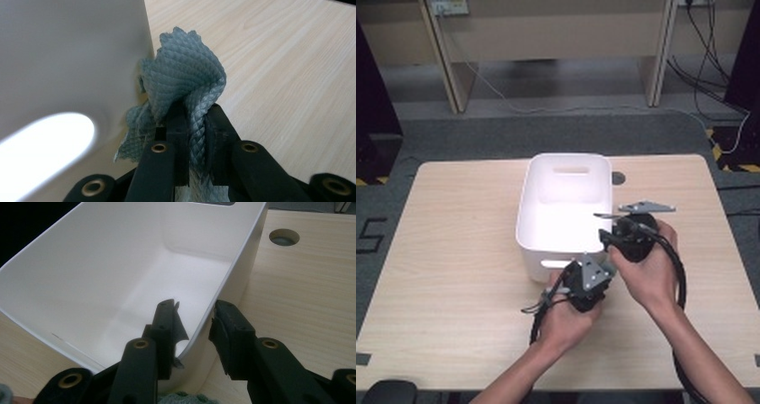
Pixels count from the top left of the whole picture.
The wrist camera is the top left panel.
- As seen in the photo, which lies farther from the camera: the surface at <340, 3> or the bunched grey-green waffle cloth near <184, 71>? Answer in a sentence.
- It's the surface at <340, 3>.
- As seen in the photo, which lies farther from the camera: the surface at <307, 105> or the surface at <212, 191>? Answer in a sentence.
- It's the surface at <307, 105>.
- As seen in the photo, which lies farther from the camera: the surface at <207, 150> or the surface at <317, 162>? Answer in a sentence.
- It's the surface at <317, 162>.
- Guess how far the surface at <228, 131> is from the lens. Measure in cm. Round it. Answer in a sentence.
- Its depth is about 8 cm.
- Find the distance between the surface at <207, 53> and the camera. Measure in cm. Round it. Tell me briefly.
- Looks like 10 cm.
